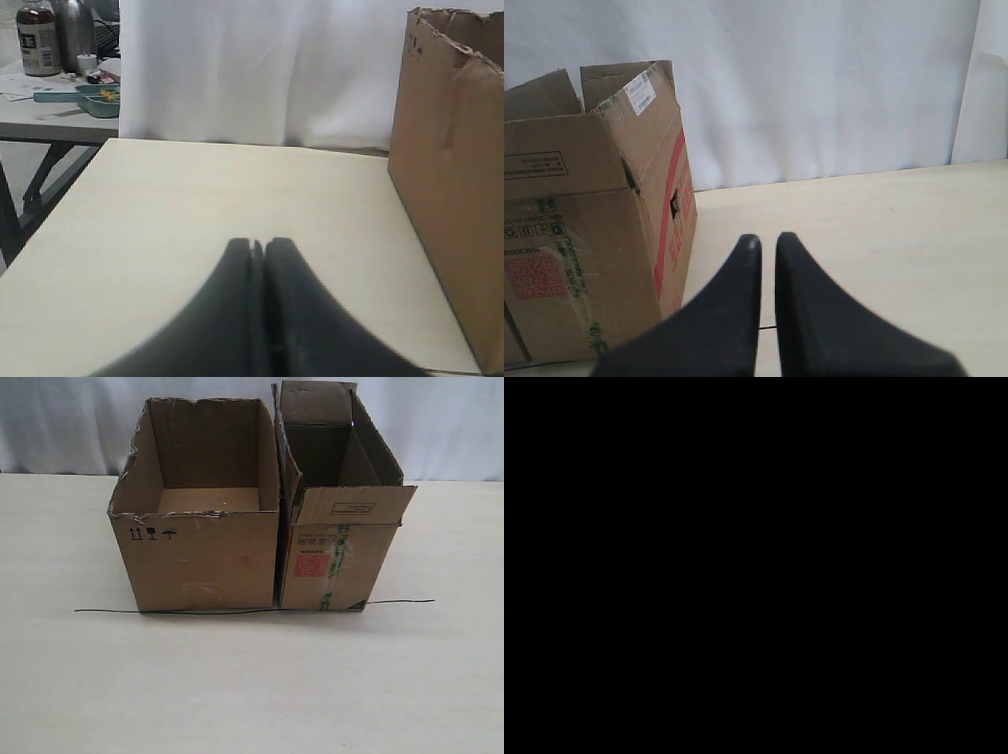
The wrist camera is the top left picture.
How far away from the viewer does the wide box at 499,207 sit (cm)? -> ~35.2 centimeters
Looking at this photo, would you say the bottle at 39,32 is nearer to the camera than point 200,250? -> no
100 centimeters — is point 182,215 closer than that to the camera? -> yes
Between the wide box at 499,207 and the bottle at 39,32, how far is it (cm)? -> ~91.0 centimeters
